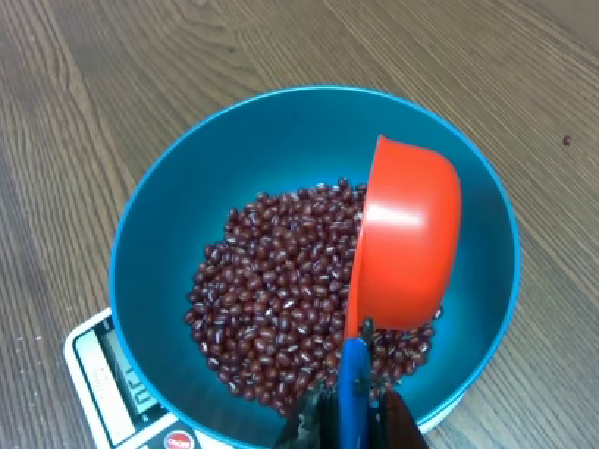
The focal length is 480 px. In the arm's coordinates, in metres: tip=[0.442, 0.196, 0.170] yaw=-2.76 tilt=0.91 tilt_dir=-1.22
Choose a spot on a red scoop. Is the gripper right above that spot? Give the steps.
Red scoop: at (403, 235)
Where the gripper would land: (365, 416)
Offset right in the image ~ 0.010 m
Offset up in the image ~ 0.048 m
Image right, in the arm's axes = (cos(yaw), sin(yaw)) = (cos(-2.76), sin(-2.76)) = (-0.928, -0.372)
Image up, in the arm's axes = (-sin(yaw), cos(yaw)) = (0.372, -0.928)
Move = offset right * image right + offset up * image up = 0.010 * (-0.928, -0.372) + 0.048 * (0.372, -0.928) = (0.009, -0.048) m
Goal = tip + move = (0.442, 0.196) + (0.009, -0.048) = (0.451, 0.148) m
Length of the move = sqrt(0.009**2 + (-0.048)**2) = 0.049 m
Lined up (within 0.02 m)? 0.049 >= 0.02, so no
